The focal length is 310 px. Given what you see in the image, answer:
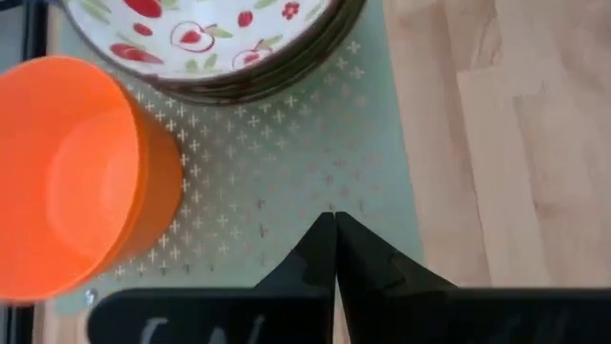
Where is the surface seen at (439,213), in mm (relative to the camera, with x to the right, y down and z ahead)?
(123, 36, 290)

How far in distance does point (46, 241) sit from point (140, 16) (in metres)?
0.133

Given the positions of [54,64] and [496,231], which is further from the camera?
[496,231]

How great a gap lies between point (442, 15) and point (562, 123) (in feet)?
0.507

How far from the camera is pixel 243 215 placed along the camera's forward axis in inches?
6.89

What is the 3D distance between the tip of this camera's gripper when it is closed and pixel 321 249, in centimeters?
3.5

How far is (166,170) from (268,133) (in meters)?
0.059

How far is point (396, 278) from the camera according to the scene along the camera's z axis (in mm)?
61

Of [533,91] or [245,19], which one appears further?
[533,91]

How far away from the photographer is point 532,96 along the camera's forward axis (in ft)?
0.940

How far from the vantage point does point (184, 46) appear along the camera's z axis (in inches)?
5.69

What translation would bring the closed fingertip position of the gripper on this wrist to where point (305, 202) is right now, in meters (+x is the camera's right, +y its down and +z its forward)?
(-0.012, -0.005, 0.057)

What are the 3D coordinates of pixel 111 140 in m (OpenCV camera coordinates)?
(-0.118, -0.021, 0.184)

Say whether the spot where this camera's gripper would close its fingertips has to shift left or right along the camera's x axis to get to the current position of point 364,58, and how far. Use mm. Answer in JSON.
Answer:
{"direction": "right", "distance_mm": 20}

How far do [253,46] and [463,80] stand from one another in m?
0.239

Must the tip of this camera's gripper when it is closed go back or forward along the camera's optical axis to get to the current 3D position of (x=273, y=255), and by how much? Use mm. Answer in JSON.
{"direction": "forward", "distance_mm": 58}

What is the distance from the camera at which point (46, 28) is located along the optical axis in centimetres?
44.2

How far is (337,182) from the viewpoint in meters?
0.164

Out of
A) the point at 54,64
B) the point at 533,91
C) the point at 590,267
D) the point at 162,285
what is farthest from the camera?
the point at 533,91

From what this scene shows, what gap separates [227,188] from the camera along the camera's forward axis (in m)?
0.180

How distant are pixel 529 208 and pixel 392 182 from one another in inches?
7.71

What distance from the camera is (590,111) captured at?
0.274 m

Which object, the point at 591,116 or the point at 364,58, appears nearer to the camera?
the point at 364,58

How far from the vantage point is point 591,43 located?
11.09 inches

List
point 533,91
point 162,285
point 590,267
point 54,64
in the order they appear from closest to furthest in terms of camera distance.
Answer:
1. point 54,64
2. point 162,285
3. point 590,267
4. point 533,91

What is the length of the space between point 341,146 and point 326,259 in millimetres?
102

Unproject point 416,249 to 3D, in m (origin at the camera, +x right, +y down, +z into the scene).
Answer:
(0.053, 0.036, 0.150)
